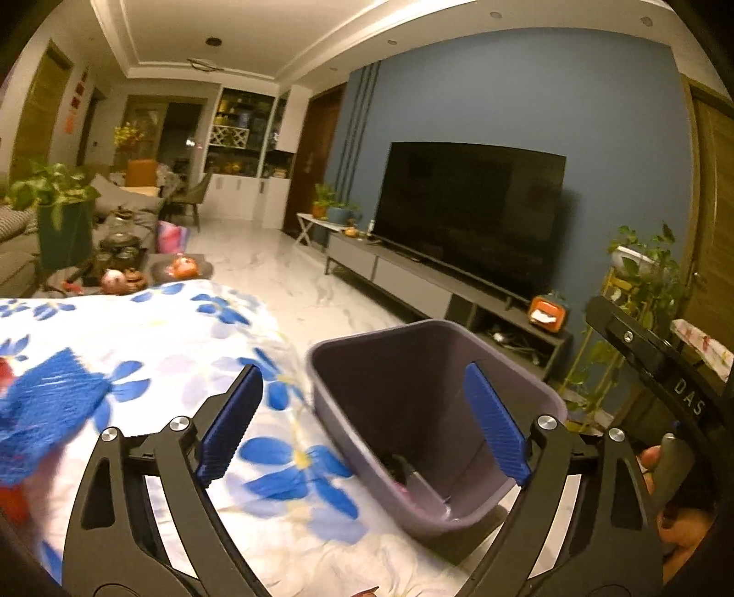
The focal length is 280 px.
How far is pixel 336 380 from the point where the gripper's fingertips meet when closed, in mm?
184

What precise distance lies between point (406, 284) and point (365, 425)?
54.77 inches

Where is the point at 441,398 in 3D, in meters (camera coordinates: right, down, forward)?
(0.114, 0.156, 0.388)

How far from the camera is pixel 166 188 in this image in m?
2.42

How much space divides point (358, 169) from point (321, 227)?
30.70 inches

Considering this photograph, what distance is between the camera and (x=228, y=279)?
1.94 metres

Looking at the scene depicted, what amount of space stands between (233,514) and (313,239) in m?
3.36

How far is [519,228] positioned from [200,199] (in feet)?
11.41

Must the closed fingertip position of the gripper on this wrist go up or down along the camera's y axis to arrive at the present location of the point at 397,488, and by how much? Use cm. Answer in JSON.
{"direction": "down", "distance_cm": 9.2}

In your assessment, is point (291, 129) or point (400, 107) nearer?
point (400, 107)

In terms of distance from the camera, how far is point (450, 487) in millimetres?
354

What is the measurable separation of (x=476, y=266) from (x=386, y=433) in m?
1.39

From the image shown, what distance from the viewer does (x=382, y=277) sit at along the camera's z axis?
188.1cm

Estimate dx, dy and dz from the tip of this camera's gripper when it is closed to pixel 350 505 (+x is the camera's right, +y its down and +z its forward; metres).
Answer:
(-0.010, 0.122, 0.033)

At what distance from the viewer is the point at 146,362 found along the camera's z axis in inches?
8.09

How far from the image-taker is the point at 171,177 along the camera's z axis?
100.31 inches

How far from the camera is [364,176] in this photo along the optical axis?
264.0cm

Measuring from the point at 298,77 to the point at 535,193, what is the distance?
3.74 m

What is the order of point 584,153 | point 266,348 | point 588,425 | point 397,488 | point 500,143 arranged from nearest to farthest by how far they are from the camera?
point 397,488
point 266,348
point 588,425
point 584,153
point 500,143

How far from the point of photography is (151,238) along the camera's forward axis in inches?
54.13

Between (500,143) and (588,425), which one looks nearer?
(588,425)

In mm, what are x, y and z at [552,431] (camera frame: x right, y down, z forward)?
(55, 40, 61)

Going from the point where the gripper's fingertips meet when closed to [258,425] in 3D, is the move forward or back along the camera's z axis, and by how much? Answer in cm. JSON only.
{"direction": "forward", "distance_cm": 7.2}

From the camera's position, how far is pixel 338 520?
0.480 feet

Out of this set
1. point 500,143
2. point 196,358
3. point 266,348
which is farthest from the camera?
point 500,143

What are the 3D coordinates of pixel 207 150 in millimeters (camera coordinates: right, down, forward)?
(-2668, -2427, 3719)

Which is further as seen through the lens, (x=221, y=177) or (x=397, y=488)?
(x=221, y=177)
